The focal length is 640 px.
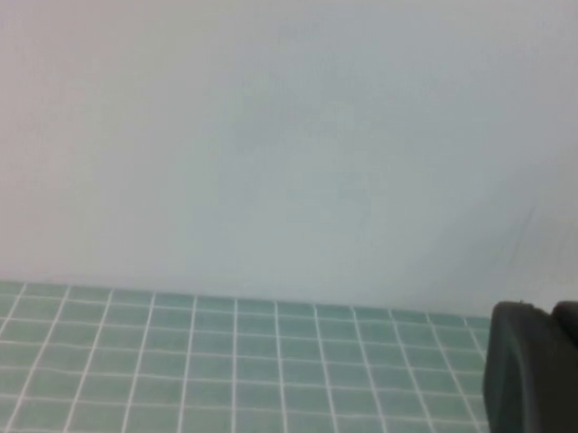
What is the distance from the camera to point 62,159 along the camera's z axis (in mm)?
621

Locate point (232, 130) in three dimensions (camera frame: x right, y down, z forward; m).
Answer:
(-0.053, -0.082, 0.608)

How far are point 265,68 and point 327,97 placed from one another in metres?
0.06

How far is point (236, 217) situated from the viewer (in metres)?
0.66

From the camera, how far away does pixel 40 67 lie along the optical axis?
22.48 inches

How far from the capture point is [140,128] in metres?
0.60

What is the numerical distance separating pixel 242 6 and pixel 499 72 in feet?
0.80

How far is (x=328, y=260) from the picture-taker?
70.0 cm

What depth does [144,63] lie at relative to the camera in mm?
571

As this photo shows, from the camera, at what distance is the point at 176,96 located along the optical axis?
588 millimetres

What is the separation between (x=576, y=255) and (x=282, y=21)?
1.384 ft

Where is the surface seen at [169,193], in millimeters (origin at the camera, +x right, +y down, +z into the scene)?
(-120, -23, 643)

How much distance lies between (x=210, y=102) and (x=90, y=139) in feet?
0.40

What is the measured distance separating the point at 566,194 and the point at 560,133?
7.6 centimetres

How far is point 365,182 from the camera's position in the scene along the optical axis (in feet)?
2.12

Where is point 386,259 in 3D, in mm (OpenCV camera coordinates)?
(108, 48, 704)

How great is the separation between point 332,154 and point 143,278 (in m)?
0.25

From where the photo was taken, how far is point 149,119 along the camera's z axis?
1.965 ft
